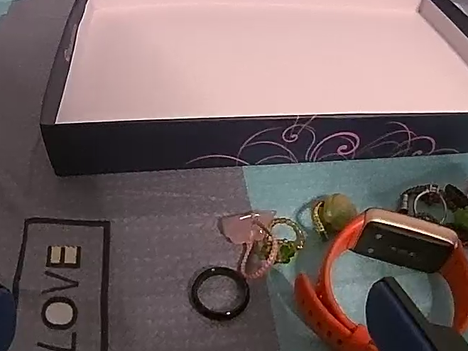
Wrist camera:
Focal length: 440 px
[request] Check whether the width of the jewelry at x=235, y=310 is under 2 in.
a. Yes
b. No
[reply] a
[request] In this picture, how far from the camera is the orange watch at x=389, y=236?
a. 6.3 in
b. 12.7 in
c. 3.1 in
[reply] a
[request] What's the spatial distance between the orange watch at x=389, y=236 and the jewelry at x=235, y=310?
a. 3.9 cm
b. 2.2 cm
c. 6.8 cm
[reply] c
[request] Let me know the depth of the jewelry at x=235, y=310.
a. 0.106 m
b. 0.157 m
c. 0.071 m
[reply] b
